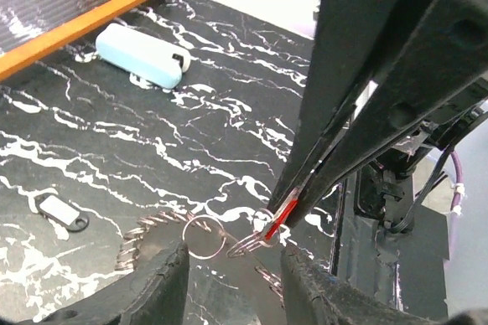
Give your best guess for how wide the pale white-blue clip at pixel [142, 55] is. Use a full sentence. From the image, the width of the pale white-blue clip at pixel [142, 55] is estimated at 5.1 cm.
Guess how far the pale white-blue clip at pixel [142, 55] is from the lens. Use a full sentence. Looking through the camera, the pale white-blue clip at pixel [142, 55] is about 41.4 cm away.
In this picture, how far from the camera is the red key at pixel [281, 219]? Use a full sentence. The camera sees the red key at pixel [281, 219] at a depth of 15.1 cm.
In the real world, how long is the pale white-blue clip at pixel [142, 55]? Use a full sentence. The real-world length of the pale white-blue clip at pixel [142, 55] comes to approximately 10.5 cm.
